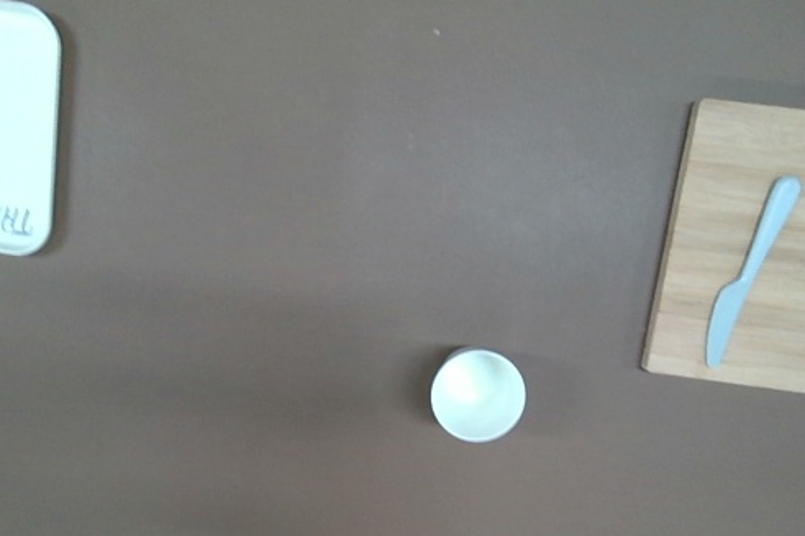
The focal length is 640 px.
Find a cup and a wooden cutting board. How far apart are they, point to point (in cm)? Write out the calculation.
Cup: pixel (477, 395), depth ≈ 58.6 cm
Wooden cutting board: pixel (787, 345), depth ≈ 56.6 cm
Difference in the image plane ≈ 28.1 cm
Depth difference = 58.6 - 56.6 = 2.0 cm
Distance = √(difference in the image plane² + depth difference²) = √(28.1² + 2.0²) = 28.2 cm
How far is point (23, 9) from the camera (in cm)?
55.7
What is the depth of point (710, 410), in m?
0.59
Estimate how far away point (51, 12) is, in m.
0.56
